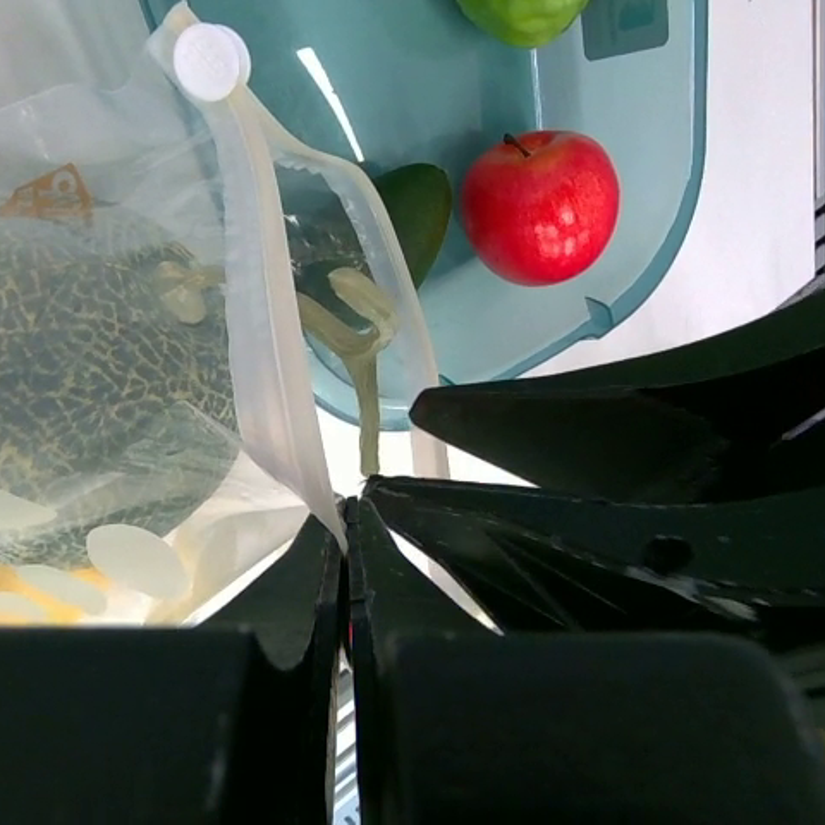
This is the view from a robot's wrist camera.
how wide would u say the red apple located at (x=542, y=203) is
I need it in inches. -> 3.1in
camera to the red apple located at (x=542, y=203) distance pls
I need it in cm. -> 32.3cm
